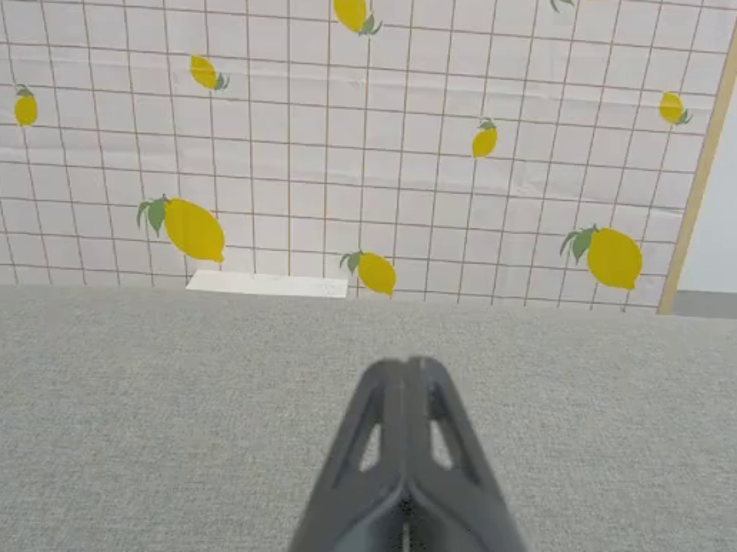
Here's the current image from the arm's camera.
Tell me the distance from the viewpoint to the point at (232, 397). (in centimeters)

approx. 35.1cm

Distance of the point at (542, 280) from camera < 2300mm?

yes

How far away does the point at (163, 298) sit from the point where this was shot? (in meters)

approx. 0.467m

